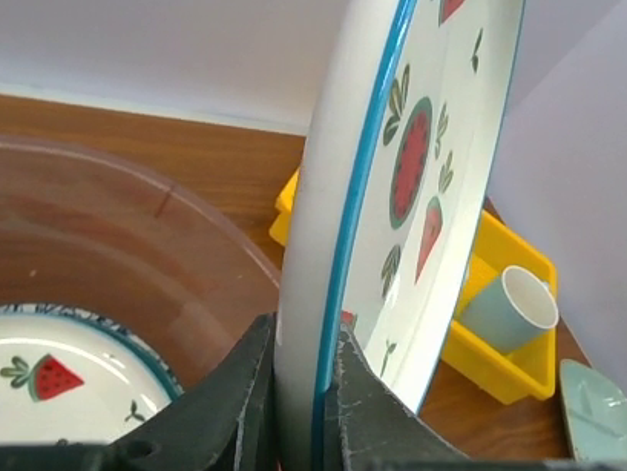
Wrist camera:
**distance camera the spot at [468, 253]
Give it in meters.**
0.28 meters

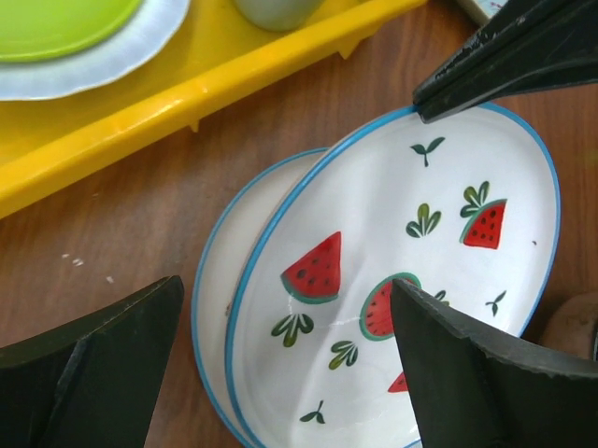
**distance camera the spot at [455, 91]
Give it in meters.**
0.12 meters

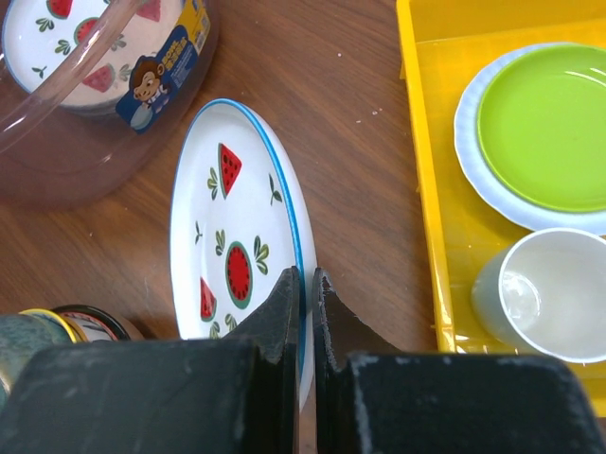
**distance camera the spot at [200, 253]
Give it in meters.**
0.28 meters

